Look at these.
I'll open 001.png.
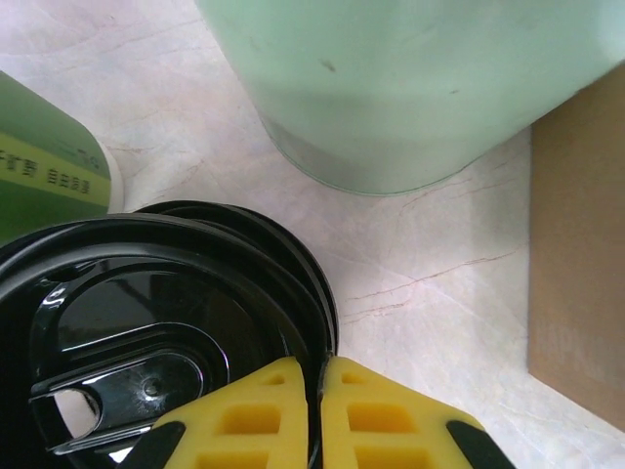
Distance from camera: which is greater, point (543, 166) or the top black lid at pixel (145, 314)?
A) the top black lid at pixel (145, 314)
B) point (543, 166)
B
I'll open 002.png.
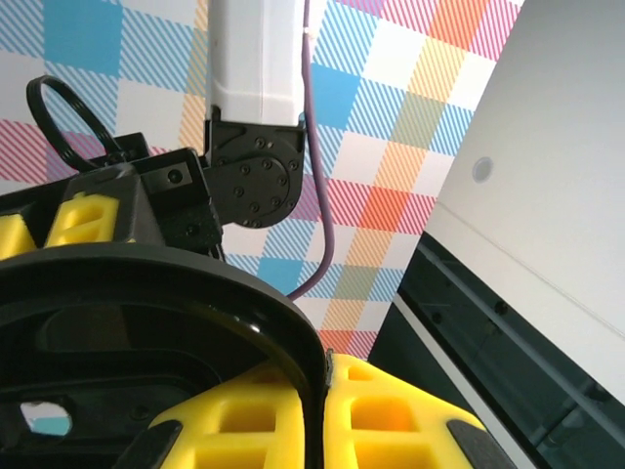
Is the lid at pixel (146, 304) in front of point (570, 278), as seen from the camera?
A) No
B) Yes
B
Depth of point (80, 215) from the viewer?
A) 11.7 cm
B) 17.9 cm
A
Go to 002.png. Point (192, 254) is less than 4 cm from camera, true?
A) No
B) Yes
A
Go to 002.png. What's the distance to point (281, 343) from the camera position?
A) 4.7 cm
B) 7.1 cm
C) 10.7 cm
B
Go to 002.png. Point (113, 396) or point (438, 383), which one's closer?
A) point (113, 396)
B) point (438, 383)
A
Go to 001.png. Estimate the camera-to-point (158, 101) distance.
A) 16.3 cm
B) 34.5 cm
A
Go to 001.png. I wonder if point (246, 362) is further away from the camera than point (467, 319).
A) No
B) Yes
A
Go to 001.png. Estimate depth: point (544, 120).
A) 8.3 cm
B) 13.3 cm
B
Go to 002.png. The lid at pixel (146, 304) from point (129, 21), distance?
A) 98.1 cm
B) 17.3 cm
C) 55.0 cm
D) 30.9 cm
C
